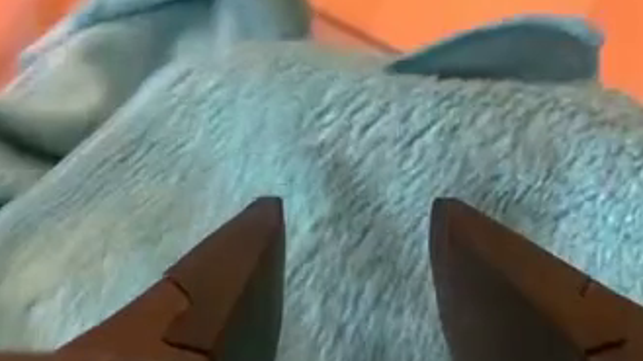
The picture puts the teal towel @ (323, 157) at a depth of 150 millimeters.
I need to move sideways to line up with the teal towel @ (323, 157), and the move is 6 millimeters to the left.
